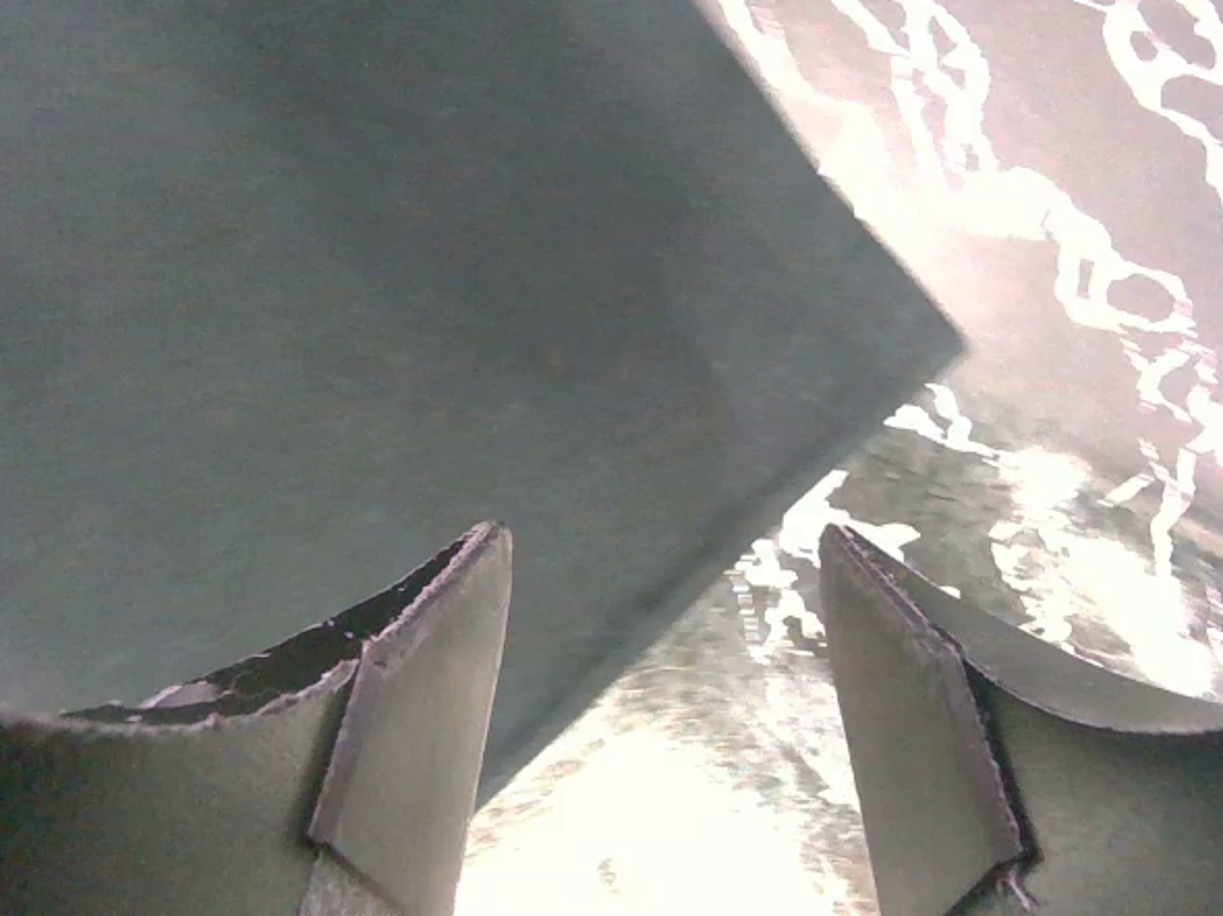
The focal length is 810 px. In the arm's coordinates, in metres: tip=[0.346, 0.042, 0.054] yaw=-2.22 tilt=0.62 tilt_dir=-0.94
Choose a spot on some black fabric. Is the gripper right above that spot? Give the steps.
Black fabric: pixel (403, 241)
Where the gripper would land: (626, 472)
Offset right in the image ≈ -0.045 m
Offset up in the image ≈ 0.054 m
Image right, in the arm's axes = (cos(yaw), sin(yaw)) = (cos(-2.22), sin(-2.22)) = (-0.605, -0.797)
Image up, in the arm's axes = (-sin(yaw), cos(yaw)) = (0.797, -0.605)
Move = offset right × image right + offset up × image up = -0.045 × (-0.605, -0.797) + 0.054 × (0.797, -0.605) = (0.070, 0.003) m
Goal = tip + move = (0.346, 0.042) + (0.070, 0.003) = (0.416, 0.045) m
Distance to move = √(0.070² + 0.003²) = 0.070 m
Lined up (within 0.02 m)? 0.070 ≥ 0.02, so no
